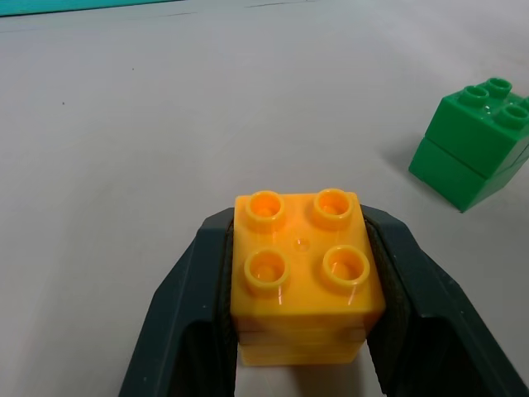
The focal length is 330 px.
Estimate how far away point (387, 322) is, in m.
0.069
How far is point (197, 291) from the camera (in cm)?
6.2
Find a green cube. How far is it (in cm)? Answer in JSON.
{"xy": [480, 123], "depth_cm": 11.6}
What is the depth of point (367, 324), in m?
0.073
